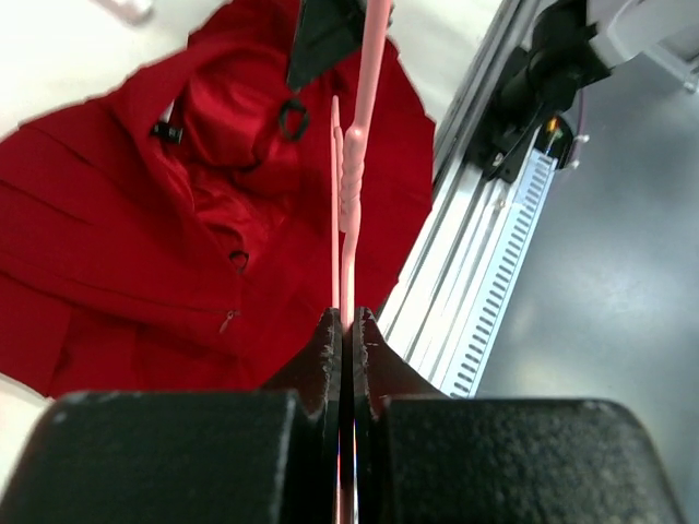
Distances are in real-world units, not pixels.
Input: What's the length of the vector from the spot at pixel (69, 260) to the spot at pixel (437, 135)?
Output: Roughly 40.0 cm
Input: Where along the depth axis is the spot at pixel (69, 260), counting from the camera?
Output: Roughly 32.7 cm
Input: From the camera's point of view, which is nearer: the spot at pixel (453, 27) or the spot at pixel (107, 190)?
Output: The spot at pixel (107, 190)
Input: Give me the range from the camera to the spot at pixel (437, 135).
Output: Roughly 51.2 cm
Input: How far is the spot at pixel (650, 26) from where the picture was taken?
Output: Roughly 37.4 cm
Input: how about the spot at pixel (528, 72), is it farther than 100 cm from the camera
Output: No
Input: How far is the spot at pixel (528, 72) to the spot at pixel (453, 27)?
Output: Roughly 15.5 cm
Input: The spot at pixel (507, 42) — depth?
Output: Roughly 57.9 cm
